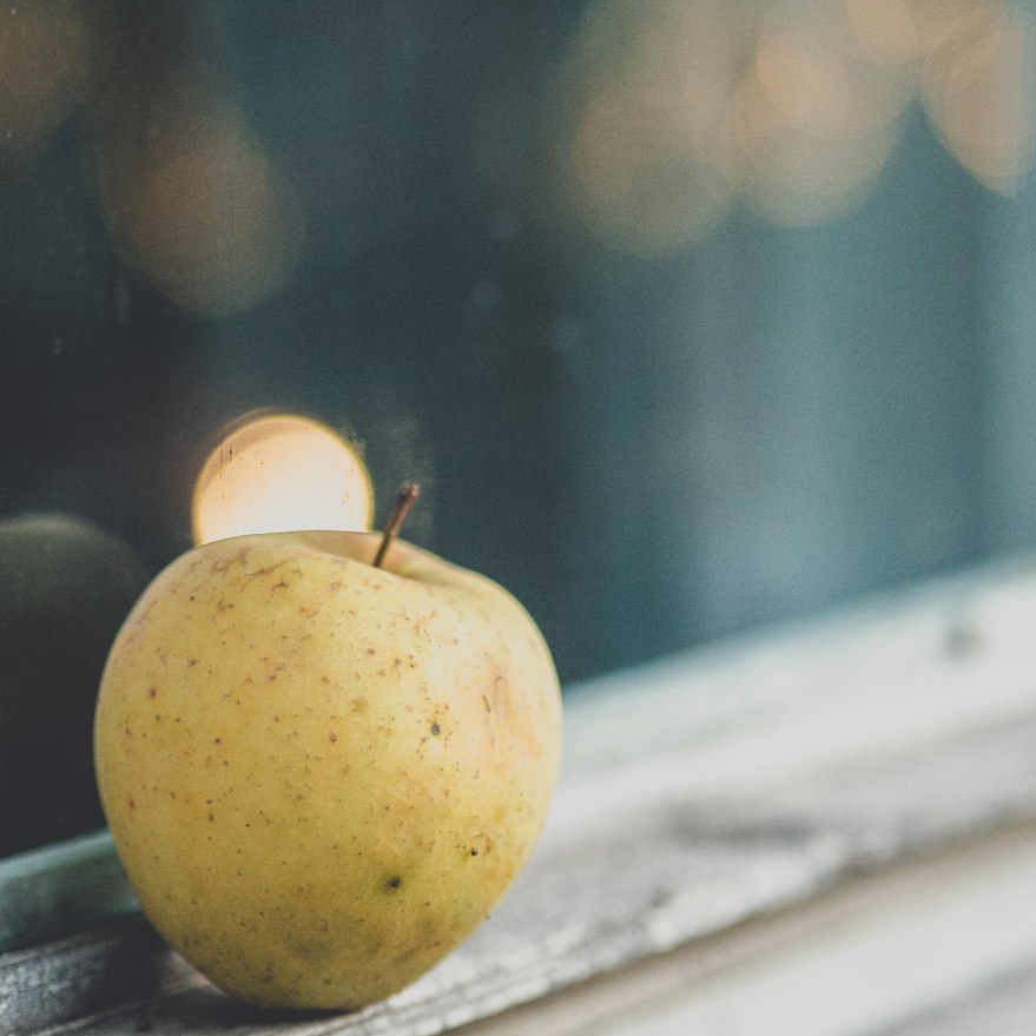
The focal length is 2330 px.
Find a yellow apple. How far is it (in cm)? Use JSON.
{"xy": [324, 760], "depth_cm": 36.4}
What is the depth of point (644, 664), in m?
0.54
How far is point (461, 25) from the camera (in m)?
0.52
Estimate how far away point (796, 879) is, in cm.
47.4
